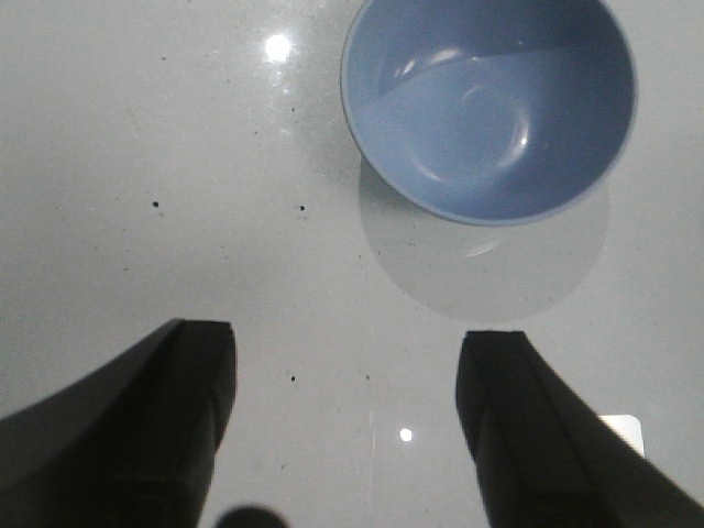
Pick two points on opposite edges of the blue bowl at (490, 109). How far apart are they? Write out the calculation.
Real size ≈ 12.7 cm
Edge pixels: (345, 112), (631, 112)
Size in pixels = 631 - 345 = 286 px
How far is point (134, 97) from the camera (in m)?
0.299
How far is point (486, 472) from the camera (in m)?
0.091
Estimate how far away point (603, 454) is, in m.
0.077
